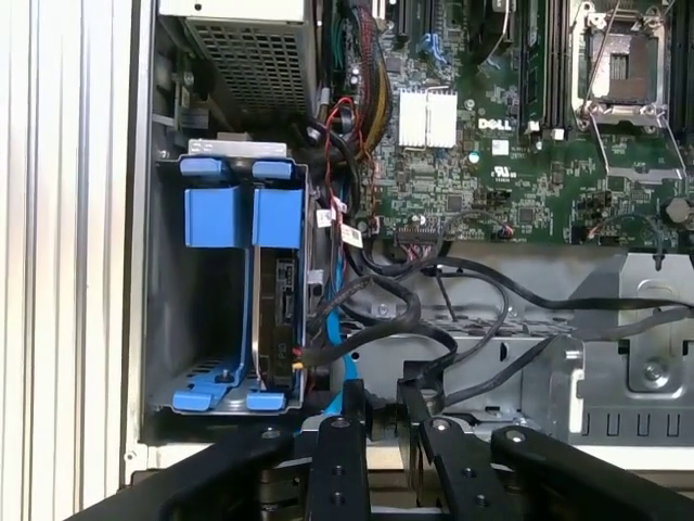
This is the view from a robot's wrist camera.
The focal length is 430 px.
Is point (178, 76) less than 0.3 meters out from the lens?
Yes

need distance point (641, 40) to point (350, 80)
In metres, please.
It's about 0.24 meters.

What depth does the camera see point (334, 452) at in metres?
0.09 meters.

For point (476, 480) and point (54, 75), whose distance to the camera is larger?
The more distant is point (54, 75).

Determine whether point (350, 80) is located at a distance greater than 0.24 meters from the camera.
Yes

From where this photo was taken, how far away is point (641, 40) in metres?
Approximately 0.34 meters.

